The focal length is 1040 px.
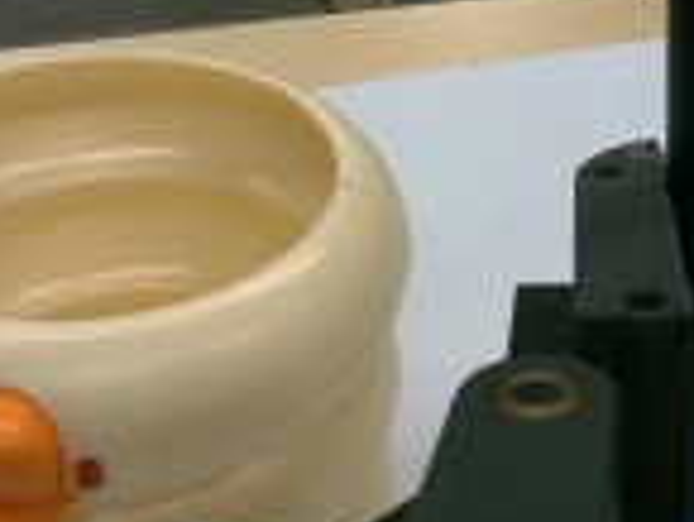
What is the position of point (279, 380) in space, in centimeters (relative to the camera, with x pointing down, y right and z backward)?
(1.8, -0.9, -17.2)

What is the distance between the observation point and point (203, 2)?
1.95 meters

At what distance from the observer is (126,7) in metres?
1.92

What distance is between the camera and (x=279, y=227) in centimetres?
23.6

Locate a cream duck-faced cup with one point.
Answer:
(64, 304)

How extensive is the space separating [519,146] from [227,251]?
0.559 feet

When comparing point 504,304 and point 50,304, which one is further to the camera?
point 504,304

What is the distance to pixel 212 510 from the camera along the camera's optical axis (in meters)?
0.18

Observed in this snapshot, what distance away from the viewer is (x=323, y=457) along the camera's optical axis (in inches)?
7.69

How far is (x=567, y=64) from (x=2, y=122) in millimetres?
268

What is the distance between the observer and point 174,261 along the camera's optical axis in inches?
9.71

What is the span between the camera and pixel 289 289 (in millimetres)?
173

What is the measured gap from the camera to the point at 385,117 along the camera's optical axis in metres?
0.40

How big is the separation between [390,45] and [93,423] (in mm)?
353

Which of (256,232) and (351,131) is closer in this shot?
(351,131)

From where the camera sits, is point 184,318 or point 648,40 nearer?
point 184,318

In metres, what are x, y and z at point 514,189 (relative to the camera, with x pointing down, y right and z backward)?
(-0.025, 0.058, -0.362)

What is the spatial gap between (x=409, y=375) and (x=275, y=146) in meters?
0.10
